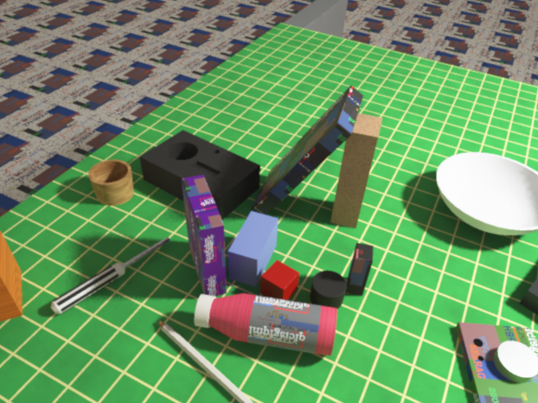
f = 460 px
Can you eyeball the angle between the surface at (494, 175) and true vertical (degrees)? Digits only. 43
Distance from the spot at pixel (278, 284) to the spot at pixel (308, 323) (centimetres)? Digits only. 6
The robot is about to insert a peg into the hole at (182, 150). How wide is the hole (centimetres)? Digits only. 4
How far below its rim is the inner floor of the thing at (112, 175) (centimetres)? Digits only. 3
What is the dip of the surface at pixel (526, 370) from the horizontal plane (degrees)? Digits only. 0
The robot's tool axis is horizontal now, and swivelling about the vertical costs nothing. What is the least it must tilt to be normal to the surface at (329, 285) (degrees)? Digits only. 90
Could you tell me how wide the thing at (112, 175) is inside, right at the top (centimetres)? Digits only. 4
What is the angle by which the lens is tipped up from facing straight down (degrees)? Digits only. 49
